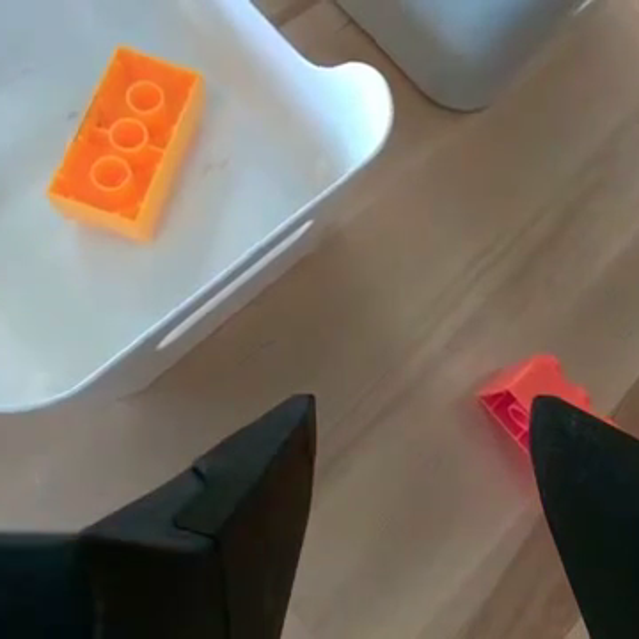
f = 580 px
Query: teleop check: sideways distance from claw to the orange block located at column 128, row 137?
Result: About 10.2 centimeters left, I think.
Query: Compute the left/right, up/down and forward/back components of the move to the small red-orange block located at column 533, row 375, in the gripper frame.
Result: Go 4.5 centimeters right, 3.3 centimeters down and 9.5 centimeters forward.
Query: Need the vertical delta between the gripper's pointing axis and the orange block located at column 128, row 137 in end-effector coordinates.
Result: That's 4.9 centimeters up, gripper frame.
